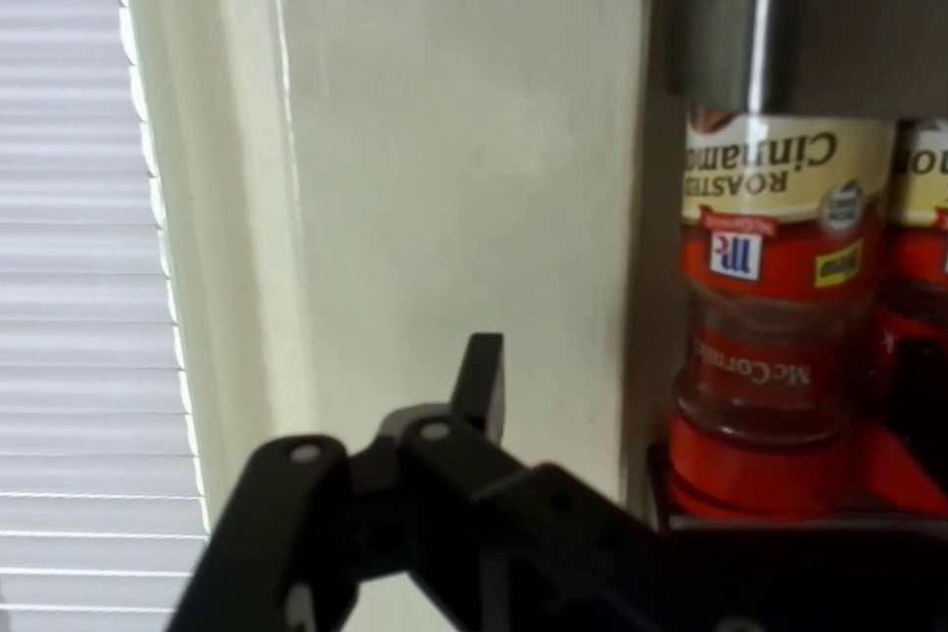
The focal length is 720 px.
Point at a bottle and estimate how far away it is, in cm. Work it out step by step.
Pixel: (784, 176)
Endpoints: (689, 310), (860, 322)
Span in pixels = sqrt((860 - 689)**2 + (322 - 310)**2) = 171 px
True span ~ 3.7 cm
Distance = focal length * true span / span in pixels = 720 * 3.7 / 171 = 15.6 cm
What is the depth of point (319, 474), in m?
0.102
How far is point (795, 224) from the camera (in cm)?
14.5
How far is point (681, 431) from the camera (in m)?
0.179
